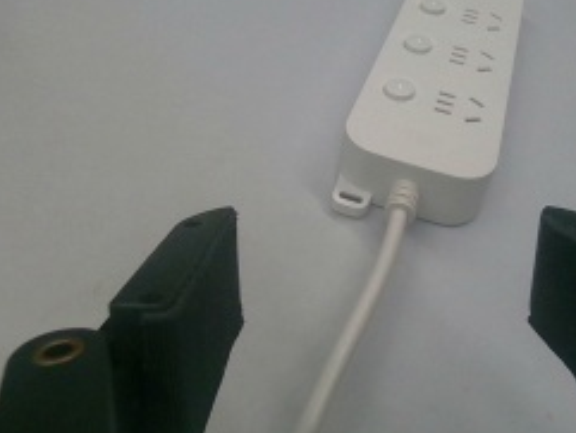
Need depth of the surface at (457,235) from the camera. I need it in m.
0.226
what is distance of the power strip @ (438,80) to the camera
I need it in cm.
24.7
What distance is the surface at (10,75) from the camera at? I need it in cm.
28.5
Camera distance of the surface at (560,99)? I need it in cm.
29.4
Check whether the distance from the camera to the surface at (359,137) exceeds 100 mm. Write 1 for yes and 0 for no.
1
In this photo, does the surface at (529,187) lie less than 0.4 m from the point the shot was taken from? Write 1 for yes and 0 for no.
1
